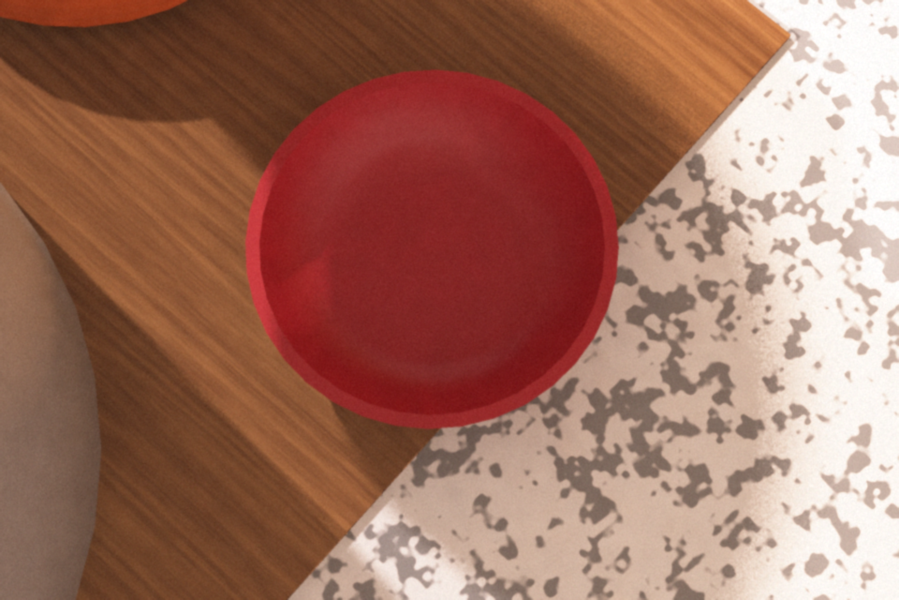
Relative to the camera, the spot at (274, 210) sits at a depth of 0.37 m.
The range from the camera to the bowl at (432, 248) is 0.38 m.
The spot at (91, 532) lies at roughly 0.36 m from the camera.
The spot at (420, 243) lies at roughly 0.38 m from the camera.
The spot at (737, 251) has a depth from the camera of 0.38 m.
